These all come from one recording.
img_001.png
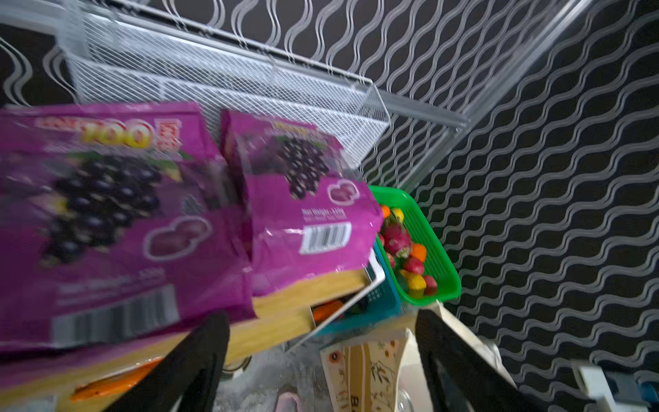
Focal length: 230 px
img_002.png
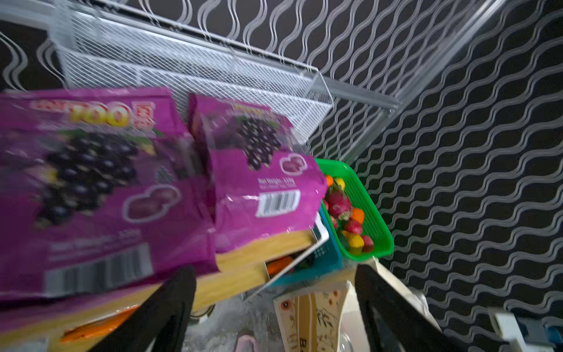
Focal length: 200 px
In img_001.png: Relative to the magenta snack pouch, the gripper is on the right.
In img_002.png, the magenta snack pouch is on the left.
